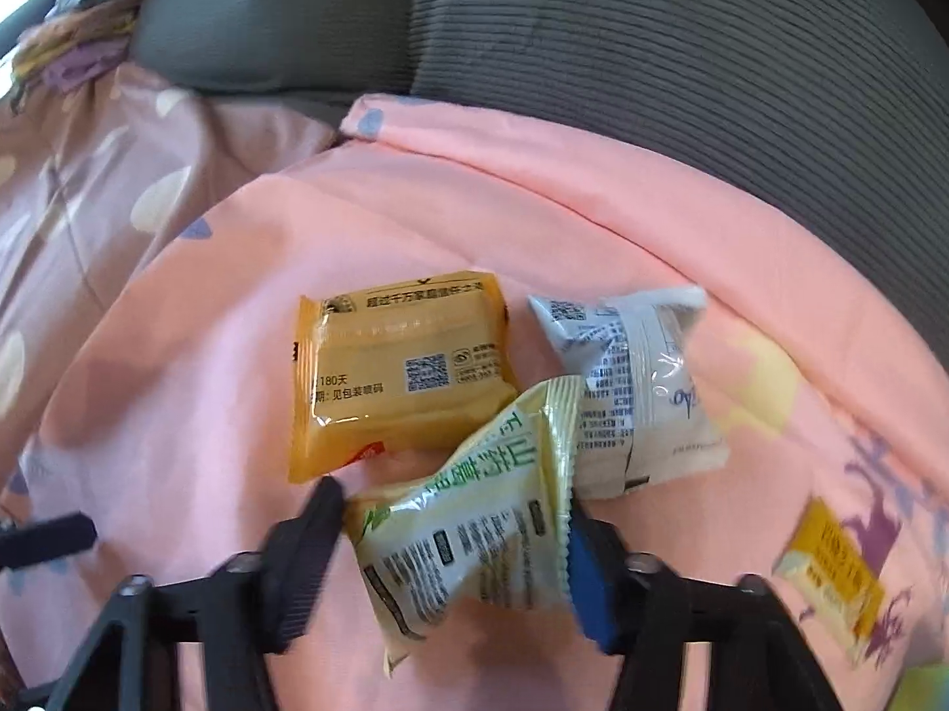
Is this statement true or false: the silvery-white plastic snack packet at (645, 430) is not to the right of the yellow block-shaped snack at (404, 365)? false
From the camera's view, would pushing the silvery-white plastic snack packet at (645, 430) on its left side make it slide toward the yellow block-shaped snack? no
